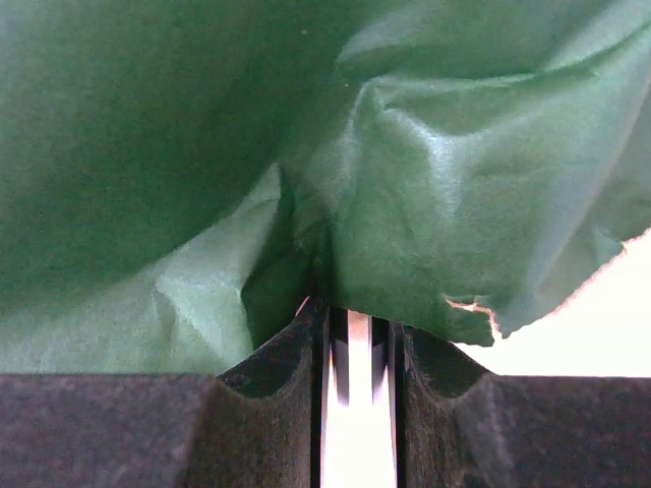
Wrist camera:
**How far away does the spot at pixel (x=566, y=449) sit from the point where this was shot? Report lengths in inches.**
1.2 in

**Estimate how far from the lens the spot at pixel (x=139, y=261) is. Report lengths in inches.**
5.1 in

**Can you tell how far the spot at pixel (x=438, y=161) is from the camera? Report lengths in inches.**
3.9 in

